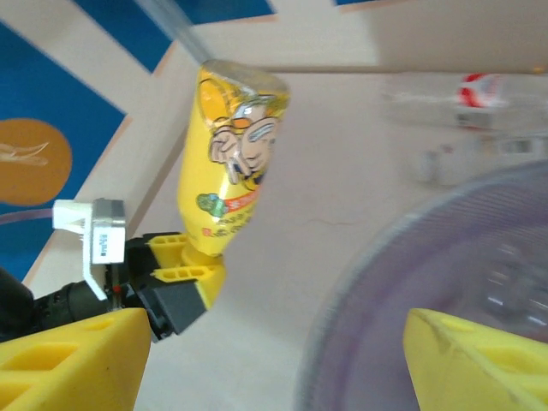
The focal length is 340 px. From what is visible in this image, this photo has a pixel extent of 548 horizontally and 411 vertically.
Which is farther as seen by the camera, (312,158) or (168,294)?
(312,158)

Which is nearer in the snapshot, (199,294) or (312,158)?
(199,294)

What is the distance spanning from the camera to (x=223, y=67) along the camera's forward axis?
0.746 ft

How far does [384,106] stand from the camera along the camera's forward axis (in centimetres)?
56.7

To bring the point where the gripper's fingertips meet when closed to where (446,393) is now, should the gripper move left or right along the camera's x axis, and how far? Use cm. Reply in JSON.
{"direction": "right", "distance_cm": 3.7}

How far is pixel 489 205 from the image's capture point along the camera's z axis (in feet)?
0.598

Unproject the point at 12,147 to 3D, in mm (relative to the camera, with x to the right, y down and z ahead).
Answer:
(-461, -103, 590)

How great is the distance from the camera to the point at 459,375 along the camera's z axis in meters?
0.067

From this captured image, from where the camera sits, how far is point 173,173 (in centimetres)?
77.6

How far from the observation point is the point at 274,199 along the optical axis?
598 mm

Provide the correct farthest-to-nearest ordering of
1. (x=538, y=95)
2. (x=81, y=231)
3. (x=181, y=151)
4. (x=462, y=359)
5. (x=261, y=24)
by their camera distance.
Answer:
(x=181, y=151), (x=261, y=24), (x=538, y=95), (x=81, y=231), (x=462, y=359)

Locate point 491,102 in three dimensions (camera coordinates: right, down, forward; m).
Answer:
(0.274, -0.129, 0.417)

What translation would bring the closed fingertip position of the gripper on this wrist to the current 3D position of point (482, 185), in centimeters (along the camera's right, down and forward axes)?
(10.6, -4.4, 7.7)

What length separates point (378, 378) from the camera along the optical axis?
0.232m

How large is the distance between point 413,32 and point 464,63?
0.096 metres

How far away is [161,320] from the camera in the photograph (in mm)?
287

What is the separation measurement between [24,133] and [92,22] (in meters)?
0.246

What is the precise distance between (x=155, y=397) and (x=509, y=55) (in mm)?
750

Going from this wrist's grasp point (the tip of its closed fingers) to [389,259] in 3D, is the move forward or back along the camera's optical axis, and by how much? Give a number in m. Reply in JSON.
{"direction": "forward", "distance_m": 0.100}

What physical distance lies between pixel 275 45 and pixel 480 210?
618 mm

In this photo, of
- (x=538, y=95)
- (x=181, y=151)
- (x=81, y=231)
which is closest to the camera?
(x=81, y=231)

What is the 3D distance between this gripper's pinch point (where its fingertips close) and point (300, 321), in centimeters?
40.8

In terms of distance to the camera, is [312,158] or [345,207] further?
[312,158]

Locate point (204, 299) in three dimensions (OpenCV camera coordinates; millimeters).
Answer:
(-60, 83, 297)

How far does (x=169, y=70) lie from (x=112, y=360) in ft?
2.698

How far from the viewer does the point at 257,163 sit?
24.7 centimetres

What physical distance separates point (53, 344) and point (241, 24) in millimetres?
730
